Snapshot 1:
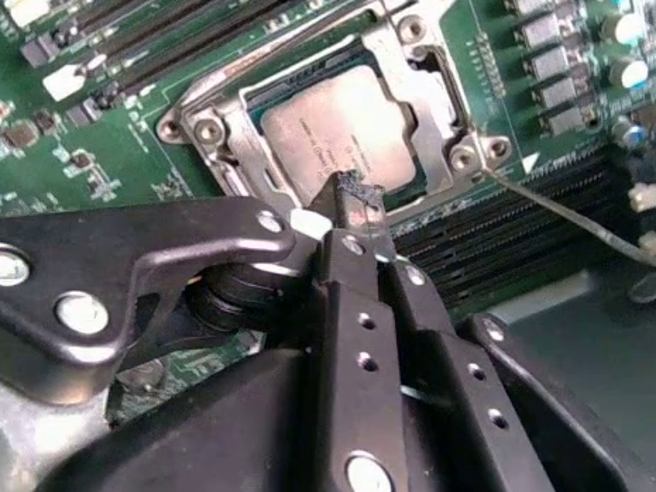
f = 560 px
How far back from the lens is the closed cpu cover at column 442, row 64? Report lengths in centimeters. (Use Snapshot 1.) By my estimate, the closed cpu cover at column 442, row 64 is 17.3 cm from the camera.
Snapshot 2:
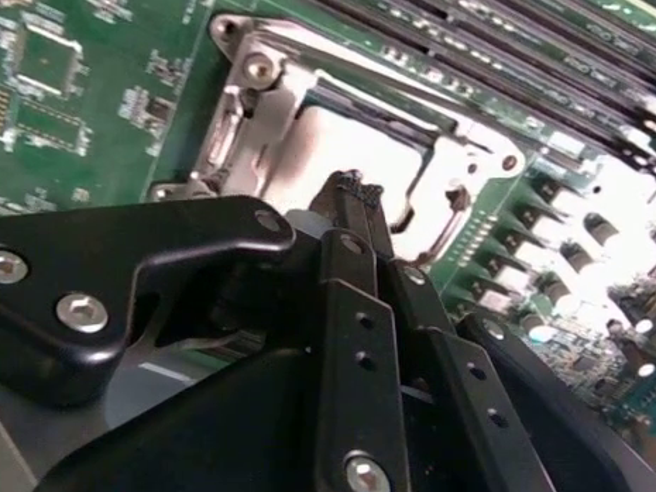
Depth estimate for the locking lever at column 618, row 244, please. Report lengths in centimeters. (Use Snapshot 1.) The distance between the camera and the locking lever at column 618, row 244 comes out to 14.6 cm.
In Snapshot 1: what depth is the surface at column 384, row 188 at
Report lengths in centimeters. The range from the camera to the surface at column 384, row 188 is 18.8 cm.
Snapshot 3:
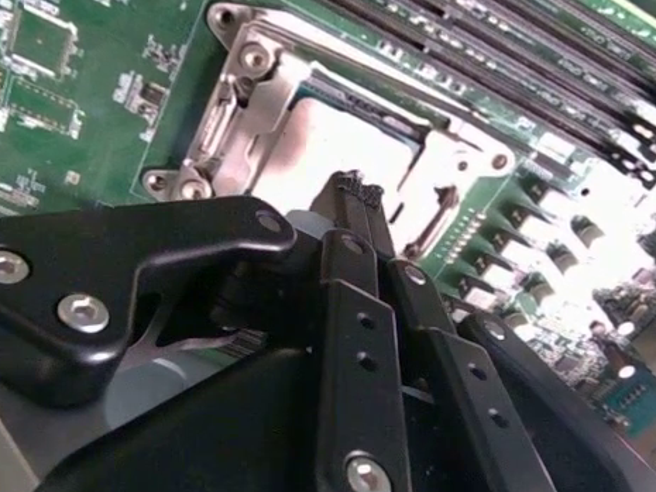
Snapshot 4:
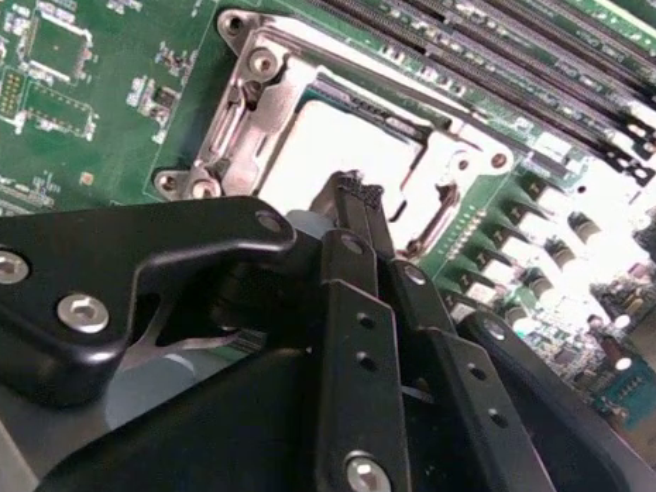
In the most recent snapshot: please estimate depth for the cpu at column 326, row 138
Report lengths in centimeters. The camera sees the cpu at column 326, row 138 at a depth of 17.1 cm.
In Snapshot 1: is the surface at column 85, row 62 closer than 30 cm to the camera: yes
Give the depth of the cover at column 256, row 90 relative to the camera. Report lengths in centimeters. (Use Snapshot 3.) The distance between the lens and the cover at column 256, row 90 is 15.8 cm.
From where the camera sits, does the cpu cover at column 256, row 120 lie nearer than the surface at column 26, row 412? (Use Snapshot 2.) no
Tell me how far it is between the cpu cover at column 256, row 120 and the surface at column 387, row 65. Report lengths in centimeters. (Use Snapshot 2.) Straight-line distance, the cpu cover at column 256, row 120 to the surface at column 387, row 65: 4.1 cm.
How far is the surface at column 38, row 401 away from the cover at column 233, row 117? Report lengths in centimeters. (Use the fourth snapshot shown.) The distance separating the surface at column 38, row 401 and the cover at column 233, row 117 is roughly 11.6 cm.
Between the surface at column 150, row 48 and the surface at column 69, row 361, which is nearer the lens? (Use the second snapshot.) Between the surface at column 69, row 361 and the surface at column 150, row 48, the one that comes first in depth is the surface at column 69, row 361.
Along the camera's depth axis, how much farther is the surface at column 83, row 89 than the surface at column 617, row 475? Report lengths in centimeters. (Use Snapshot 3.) How much farther the surface at column 83, row 89 is than the surface at column 617, row 475 from the camera: 7.3 cm.
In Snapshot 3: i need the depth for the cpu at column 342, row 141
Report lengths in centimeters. The camera sees the cpu at column 342, row 141 at a depth of 16.4 cm.
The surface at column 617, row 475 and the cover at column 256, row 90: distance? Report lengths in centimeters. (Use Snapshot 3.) A straight line from the surface at column 617, row 475 to the cover at column 256, row 90 would be 12.5 cm long.
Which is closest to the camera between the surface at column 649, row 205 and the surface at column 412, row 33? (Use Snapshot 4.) Between the surface at column 412, row 33 and the surface at column 649, row 205, the nearer to the camera turns out to be the surface at column 412, row 33.
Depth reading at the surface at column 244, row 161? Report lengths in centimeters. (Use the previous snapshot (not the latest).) The surface at column 244, row 161 appears at a camera distance of 16.9 cm.
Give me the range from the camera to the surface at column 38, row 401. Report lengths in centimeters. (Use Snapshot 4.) The estimated depth of the surface at column 38, row 401 from the camera is 6.9 cm.
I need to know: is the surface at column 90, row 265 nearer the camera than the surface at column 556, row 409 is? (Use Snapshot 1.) yes
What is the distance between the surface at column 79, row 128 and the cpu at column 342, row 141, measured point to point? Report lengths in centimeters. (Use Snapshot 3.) As the crow flies, the surface at column 79, row 128 to the cpu at column 342, row 141 is 8.2 cm.
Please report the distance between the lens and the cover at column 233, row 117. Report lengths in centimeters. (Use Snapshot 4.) The distance from the camera to the cover at column 233, row 117 is 16.9 cm.
